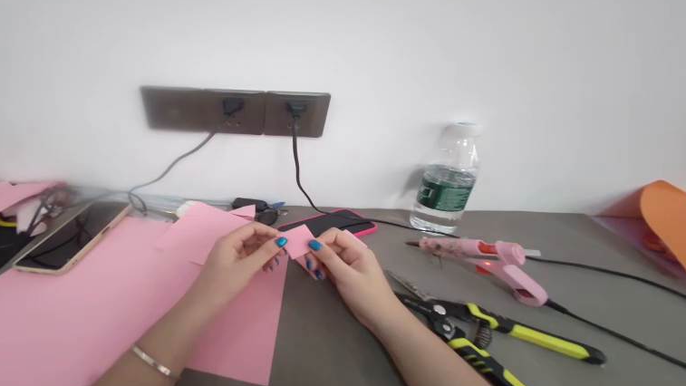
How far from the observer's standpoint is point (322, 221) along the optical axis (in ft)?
1.554

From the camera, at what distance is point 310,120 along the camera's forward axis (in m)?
0.377

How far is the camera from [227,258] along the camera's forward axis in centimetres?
28.8

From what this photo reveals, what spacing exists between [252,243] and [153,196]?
25.6cm

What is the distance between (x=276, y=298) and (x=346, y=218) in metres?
0.191

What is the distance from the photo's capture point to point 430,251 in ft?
1.434

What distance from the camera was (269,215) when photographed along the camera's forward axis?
1.517 feet

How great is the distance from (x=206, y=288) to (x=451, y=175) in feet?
1.211

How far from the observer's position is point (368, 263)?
339mm

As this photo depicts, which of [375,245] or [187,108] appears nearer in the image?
[187,108]

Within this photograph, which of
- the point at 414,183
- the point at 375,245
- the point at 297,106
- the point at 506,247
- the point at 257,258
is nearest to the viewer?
the point at 257,258

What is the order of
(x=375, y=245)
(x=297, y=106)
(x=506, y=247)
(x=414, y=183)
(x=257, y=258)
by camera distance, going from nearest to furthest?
(x=257, y=258), (x=297, y=106), (x=506, y=247), (x=375, y=245), (x=414, y=183)

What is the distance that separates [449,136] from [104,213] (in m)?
0.610

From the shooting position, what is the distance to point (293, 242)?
0.329 m

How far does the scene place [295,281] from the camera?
373mm

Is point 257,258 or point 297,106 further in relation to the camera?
point 297,106

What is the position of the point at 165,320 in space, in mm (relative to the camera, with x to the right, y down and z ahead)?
(-157, 153, 245)

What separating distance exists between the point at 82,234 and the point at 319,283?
1.354ft

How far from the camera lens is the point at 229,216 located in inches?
16.49

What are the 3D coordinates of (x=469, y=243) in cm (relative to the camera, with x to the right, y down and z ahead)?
(13.7, 7.3, 40.5)

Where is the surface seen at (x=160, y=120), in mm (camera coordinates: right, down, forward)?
(-245, -129, 324)

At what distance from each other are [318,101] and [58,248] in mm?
493
